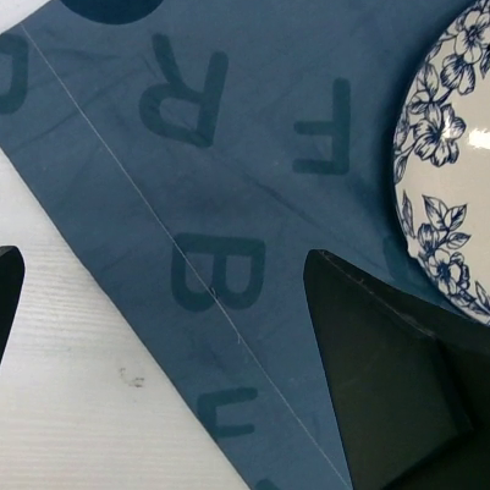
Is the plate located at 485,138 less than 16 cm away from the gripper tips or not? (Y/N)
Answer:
N
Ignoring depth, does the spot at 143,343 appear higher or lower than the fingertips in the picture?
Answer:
lower
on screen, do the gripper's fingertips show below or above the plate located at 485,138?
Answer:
below
